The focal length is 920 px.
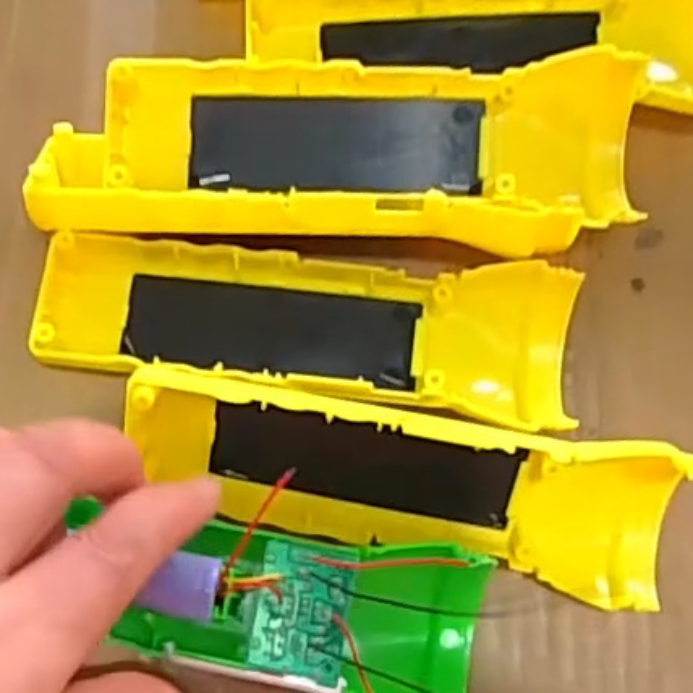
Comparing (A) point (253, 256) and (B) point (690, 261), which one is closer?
(A) point (253, 256)

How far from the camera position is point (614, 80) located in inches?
11.83

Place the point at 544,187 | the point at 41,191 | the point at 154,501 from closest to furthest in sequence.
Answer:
1. the point at 154,501
2. the point at 41,191
3. the point at 544,187

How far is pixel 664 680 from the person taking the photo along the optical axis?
0.283 m

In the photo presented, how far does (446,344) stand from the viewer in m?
0.292

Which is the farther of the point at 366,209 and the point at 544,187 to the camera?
the point at 544,187

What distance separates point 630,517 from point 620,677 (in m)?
0.049

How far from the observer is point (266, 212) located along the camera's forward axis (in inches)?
10.86

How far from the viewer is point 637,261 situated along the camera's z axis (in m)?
0.318

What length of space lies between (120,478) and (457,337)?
0.121 meters

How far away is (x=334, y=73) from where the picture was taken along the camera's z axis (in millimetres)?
295

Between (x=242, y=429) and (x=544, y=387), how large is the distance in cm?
9.8

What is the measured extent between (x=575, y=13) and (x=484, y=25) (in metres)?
0.030

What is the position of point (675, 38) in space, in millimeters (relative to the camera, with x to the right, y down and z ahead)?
(110, -103, 336)

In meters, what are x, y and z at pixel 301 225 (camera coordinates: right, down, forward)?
(-0.014, -0.035, 0.277)

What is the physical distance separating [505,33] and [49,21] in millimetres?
158

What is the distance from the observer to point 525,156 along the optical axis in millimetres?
305

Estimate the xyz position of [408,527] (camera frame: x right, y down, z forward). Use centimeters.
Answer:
(1.9, 5.6, 28.0)

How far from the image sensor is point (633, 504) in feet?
0.955

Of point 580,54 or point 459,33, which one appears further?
point 459,33

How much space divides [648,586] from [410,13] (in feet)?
0.665

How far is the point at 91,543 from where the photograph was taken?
0.203 meters

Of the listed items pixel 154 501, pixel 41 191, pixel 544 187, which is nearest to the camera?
pixel 154 501
